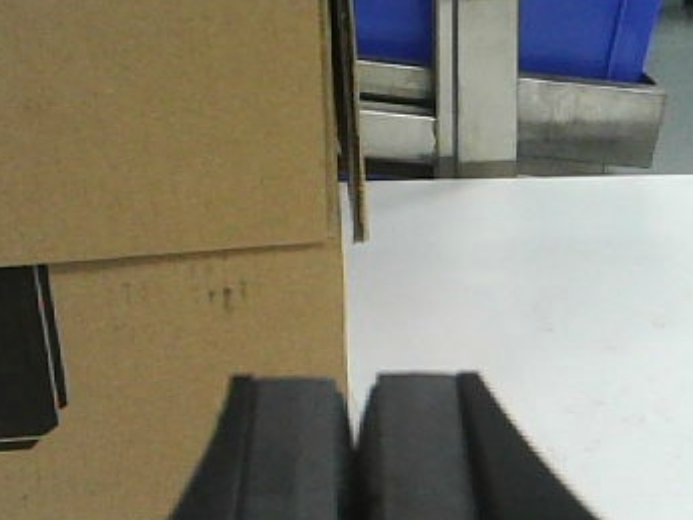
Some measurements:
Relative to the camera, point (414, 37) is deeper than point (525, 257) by 0.183 m.
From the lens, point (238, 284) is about 0.375 m away.
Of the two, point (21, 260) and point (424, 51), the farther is point (424, 51).
